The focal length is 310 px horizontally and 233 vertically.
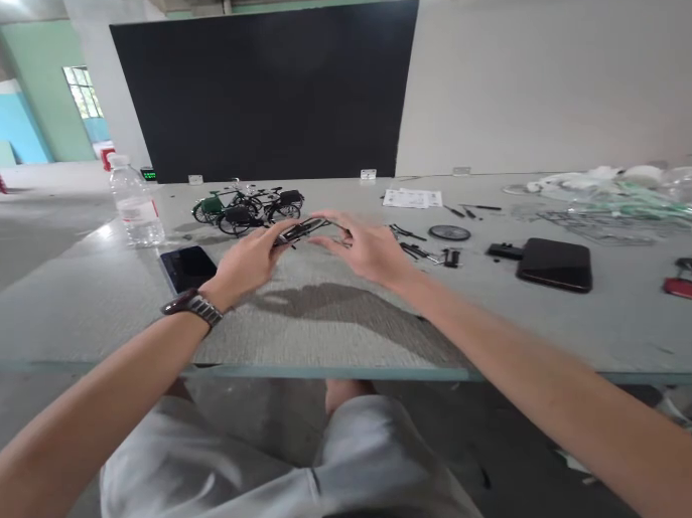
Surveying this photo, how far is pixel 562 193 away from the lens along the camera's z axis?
0.881m

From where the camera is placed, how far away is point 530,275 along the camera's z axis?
53.5 centimetres

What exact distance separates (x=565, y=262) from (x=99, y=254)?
76.6 cm

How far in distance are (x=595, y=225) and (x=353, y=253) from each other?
56.9 centimetres

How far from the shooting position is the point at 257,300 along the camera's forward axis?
0.423 meters

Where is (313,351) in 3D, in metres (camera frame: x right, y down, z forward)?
(-0.038, 0.127, 0.361)

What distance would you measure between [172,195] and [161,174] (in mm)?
149

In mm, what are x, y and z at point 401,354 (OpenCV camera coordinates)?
(51, 125, 375)

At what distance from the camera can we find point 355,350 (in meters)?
0.371

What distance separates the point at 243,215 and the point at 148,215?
17.6 cm

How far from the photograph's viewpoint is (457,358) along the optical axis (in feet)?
1.247

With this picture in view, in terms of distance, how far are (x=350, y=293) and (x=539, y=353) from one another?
0.197 metres

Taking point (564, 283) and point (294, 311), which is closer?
point (294, 311)

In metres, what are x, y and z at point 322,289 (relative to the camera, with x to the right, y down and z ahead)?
(-0.034, 0.055, 0.458)

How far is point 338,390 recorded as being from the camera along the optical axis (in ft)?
2.685

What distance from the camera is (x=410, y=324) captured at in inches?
16.49

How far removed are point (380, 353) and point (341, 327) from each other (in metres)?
0.053

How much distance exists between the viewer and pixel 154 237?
1.790 feet

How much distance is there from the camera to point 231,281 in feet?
1.252
